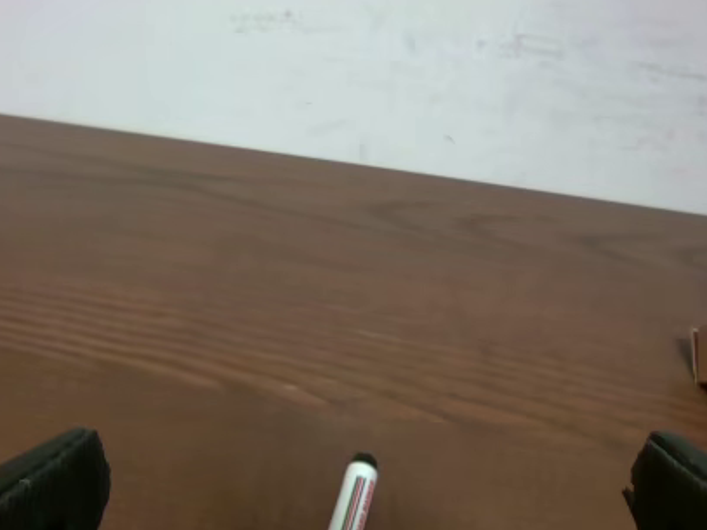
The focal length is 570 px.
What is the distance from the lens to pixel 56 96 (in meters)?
0.637

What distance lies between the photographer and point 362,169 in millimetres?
614

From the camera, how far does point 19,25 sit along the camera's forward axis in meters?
0.600

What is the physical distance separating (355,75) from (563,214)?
0.255m

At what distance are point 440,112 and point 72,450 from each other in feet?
1.781

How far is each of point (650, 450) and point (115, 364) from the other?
31.5 centimetres

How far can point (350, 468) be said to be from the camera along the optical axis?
27.4 cm

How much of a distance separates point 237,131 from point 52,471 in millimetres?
579

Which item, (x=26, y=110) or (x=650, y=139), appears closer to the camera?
(x=650, y=139)

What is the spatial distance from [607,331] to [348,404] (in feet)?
0.687

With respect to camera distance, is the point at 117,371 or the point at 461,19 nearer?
the point at 117,371

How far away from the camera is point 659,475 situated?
85mm

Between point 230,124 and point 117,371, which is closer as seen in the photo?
point 117,371

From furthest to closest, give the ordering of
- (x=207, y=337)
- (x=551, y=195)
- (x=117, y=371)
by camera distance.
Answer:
(x=551, y=195) > (x=207, y=337) > (x=117, y=371)

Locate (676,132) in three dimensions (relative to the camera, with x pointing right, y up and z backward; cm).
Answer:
(32.3, 13.2, -55.4)

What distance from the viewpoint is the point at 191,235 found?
469mm

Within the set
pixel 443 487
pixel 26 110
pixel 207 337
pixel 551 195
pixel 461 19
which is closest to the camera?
pixel 443 487

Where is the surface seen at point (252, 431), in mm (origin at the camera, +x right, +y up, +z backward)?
(-55, -90, -307)

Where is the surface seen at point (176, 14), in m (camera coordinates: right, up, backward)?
(-0.179, 0.253, -0.569)

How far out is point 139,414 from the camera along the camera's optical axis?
12.16 inches

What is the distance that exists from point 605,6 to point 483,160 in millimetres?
181

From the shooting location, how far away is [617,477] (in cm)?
30.2

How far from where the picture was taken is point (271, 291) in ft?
1.365
